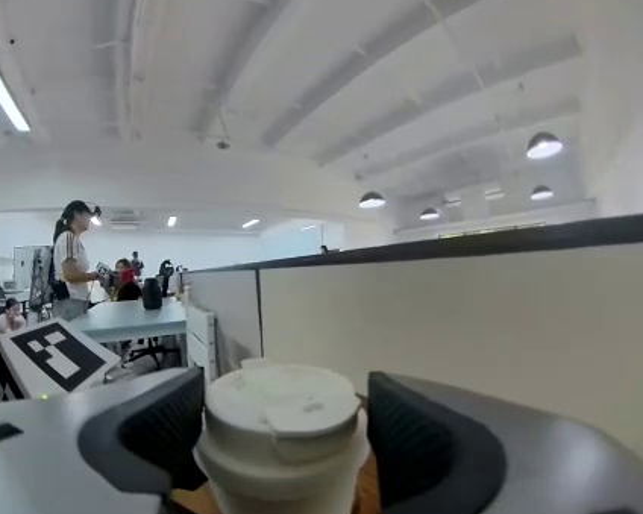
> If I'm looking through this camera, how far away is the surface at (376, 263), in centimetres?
Looks like 40.2 centimetres.
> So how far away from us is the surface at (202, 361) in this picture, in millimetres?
Approximately 709 millimetres.
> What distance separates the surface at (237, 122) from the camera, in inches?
The camera is 134.5 inches from the surface at (237, 122).
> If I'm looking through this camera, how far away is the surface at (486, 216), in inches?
Approximately 191.2 inches.
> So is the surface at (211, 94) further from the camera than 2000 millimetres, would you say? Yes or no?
Yes
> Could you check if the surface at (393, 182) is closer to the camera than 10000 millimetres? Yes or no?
Yes
